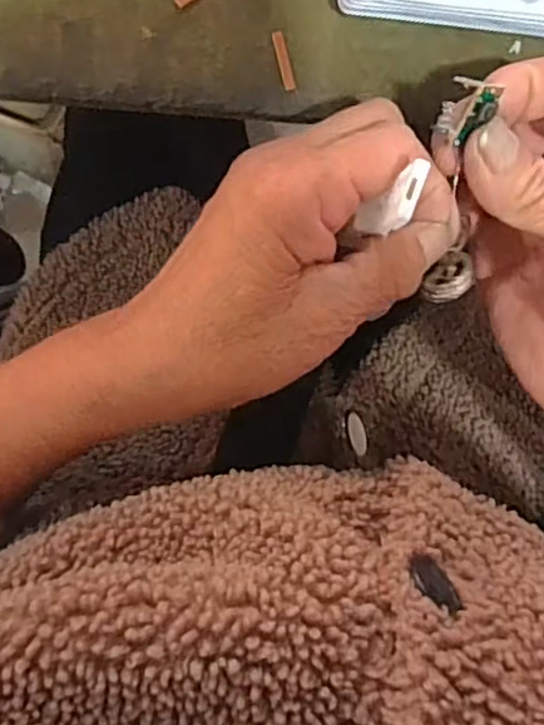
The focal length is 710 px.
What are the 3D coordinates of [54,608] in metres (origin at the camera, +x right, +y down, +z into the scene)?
(-0.054, 0.061, 0.174)

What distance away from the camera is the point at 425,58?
0.934 ft

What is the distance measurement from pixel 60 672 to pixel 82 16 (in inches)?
9.24

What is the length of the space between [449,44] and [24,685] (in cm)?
26.8

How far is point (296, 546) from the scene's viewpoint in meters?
0.196

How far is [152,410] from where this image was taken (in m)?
0.234

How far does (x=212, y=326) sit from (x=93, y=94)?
4.75 inches

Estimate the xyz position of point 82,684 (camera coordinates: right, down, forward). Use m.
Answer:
(-0.046, 0.078, 0.171)

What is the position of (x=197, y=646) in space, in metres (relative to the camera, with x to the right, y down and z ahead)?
(-0.018, 0.070, 0.173)

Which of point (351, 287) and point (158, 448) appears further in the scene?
point (158, 448)

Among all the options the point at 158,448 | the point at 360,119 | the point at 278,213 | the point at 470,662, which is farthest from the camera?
the point at 158,448

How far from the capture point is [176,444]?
0.343 m

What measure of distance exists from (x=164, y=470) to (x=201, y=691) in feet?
0.559

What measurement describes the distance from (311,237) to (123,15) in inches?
5.14

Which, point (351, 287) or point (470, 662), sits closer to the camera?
point (470, 662)

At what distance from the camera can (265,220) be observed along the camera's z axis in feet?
0.706

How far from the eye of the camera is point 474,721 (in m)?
0.162

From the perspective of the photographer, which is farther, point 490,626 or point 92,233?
point 92,233

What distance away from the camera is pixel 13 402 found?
9.67 inches

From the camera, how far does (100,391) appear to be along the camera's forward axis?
23.5cm

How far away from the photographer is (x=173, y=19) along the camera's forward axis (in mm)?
275

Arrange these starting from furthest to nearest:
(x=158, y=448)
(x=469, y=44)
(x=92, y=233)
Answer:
(x=92, y=233) → (x=158, y=448) → (x=469, y=44)

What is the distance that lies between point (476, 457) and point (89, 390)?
0.677 feet
